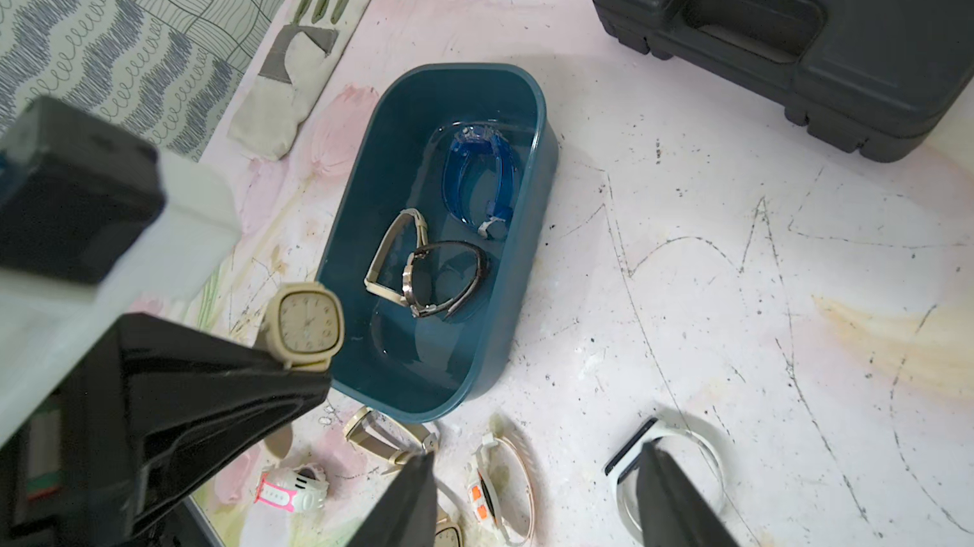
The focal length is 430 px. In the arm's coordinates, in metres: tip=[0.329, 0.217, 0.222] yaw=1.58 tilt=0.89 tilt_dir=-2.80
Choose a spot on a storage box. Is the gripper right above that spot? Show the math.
Storage box: at (437, 369)
Going straight down, the gripper lands at: (650, 433)
Error right in the image ≈ -0.166 m
Error up in the image ≈ 0.039 m
Image right, in the arm's axes = (cos(yaw), sin(yaw)) = (cos(1.58), sin(1.58)) = (-0.009, 1.000)
Image up, in the arm's axes = (-sin(yaw), cos(yaw)) = (-1.000, -0.009)
Move = error right × image right + error up × image up = -0.166 × (-0.009, 1.000) + 0.039 × (-1.000, -0.009) = (-0.038, -0.166) m
Goal = tip + move = (0.329, 0.217) + (-0.038, -0.166) = (0.291, 0.051) m
Distance to move = √((-0.038)² + (-0.166)²) = 0.170 m
Lined up (within 0.02 m)? 0.170 ≥ 0.02, so no
